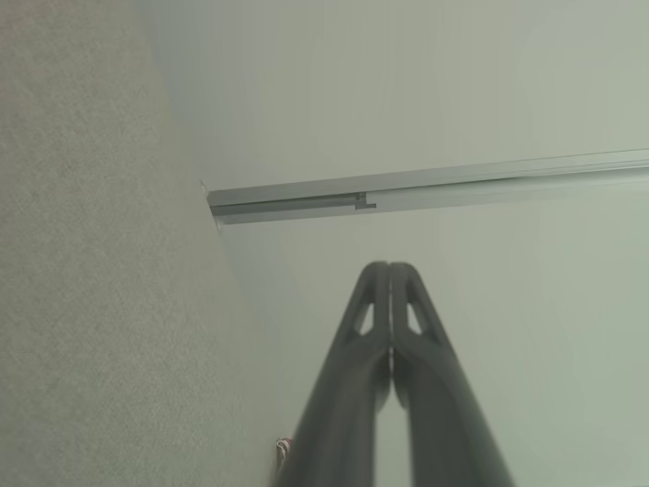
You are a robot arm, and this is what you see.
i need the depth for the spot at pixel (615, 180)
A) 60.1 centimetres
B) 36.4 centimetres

A

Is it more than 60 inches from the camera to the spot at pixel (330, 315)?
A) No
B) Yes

A

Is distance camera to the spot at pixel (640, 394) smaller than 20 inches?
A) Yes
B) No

B

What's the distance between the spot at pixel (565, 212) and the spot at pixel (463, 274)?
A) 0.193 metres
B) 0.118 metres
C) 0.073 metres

A

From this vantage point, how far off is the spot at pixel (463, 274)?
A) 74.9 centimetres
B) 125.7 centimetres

A

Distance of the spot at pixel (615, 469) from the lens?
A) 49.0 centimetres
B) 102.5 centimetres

B

